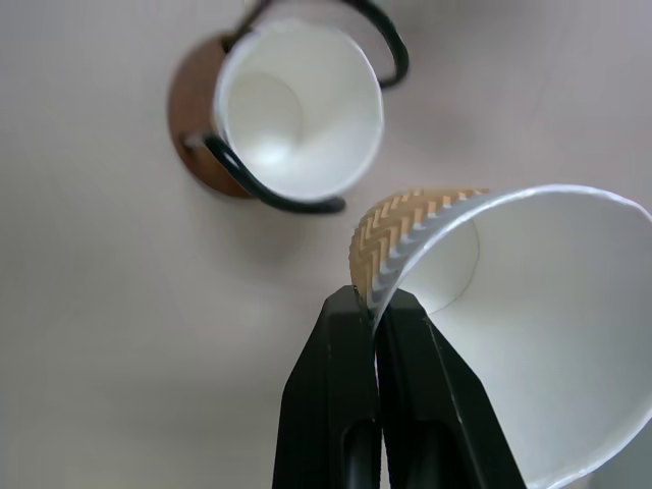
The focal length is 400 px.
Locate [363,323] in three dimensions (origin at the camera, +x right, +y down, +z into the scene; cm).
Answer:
(0.8, 1.5, 7.4)

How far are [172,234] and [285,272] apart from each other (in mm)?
93

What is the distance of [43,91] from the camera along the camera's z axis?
23.1cm

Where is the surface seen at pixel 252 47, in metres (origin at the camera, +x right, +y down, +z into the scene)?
(-0.039, -0.112, 0.229)

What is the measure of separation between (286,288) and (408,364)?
270mm

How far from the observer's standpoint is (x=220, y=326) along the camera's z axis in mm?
317

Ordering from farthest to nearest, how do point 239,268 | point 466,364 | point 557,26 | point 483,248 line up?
1. point 557,26
2. point 239,268
3. point 483,248
4. point 466,364

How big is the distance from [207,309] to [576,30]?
431 mm

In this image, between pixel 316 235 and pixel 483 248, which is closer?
pixel 483 248

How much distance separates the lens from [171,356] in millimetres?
306

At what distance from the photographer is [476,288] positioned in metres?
0.14

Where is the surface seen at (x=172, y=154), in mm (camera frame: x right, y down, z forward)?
(-99, -59, 268)

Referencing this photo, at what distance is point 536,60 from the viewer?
38.0 centimetres

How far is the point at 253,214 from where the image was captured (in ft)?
0.99

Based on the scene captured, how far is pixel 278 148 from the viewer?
28.0 centimetres

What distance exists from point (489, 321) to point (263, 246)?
0.21m

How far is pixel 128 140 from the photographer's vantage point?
0.837ft

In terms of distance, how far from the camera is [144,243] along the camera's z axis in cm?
27.7

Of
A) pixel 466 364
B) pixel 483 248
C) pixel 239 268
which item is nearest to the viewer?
pixel 466 364

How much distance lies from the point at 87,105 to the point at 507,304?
25.3cm

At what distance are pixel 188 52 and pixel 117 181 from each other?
95 millimetres

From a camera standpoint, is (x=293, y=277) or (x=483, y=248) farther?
(x=293, y=277)

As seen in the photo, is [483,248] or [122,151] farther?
[122,151]
